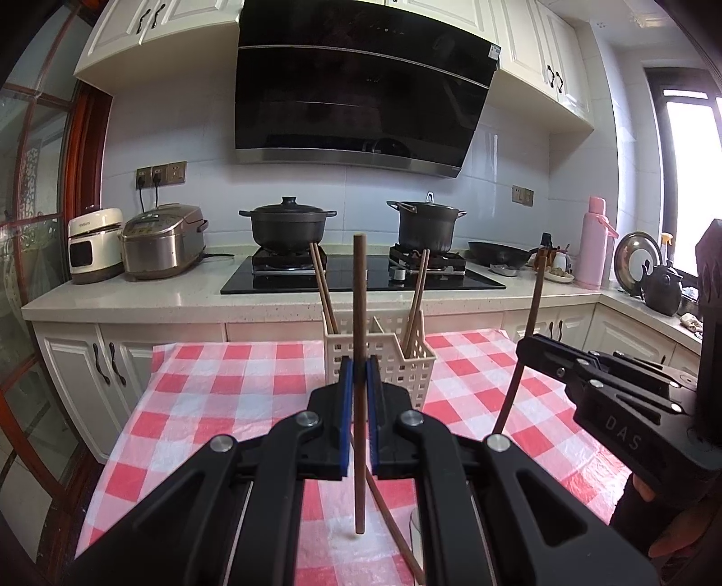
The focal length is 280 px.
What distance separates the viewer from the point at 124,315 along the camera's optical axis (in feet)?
1.551

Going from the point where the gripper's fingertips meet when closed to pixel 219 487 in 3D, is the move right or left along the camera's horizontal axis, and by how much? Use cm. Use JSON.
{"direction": "left", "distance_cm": 3.1}

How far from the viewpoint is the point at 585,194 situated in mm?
1046

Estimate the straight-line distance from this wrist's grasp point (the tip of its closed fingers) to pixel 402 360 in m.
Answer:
0.227

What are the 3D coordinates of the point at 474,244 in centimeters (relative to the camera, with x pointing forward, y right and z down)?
(114.4, 50.4, -23.3)

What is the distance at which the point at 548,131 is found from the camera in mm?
1154

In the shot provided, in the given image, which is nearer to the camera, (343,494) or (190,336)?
(343,494)

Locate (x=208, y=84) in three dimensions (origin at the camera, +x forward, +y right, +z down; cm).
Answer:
(77.8, -63.5, -89.1)

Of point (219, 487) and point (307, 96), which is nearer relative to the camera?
point (219, 487)

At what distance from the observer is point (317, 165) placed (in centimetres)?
102.4

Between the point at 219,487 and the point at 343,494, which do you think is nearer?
the point at 219,487

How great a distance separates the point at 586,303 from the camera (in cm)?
81.3

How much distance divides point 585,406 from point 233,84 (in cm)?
132.6

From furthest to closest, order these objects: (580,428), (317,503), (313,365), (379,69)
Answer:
1. (379,69)
2. (313,365)
3. (580,428)
4. (317,503)

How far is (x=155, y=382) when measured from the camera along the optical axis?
15.55 inches

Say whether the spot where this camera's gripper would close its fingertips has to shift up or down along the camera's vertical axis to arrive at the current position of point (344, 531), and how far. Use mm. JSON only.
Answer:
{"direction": "down", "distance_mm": 202}

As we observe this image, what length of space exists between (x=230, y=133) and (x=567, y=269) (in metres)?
1.609

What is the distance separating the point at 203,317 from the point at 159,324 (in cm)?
12.5

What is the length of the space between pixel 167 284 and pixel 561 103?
5.528 ft

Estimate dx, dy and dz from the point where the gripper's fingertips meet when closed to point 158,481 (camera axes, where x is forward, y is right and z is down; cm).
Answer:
(8.3, -24.4, 18.9)

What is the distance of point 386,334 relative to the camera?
32.9cm

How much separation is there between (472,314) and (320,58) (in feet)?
2.978

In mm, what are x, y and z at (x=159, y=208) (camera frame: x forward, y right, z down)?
(698, -647, -288)

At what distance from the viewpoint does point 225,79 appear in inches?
31.15

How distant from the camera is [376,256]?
3.555 ft

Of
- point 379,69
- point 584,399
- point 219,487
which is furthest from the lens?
point 379,69

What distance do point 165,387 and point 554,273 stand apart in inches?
51.15
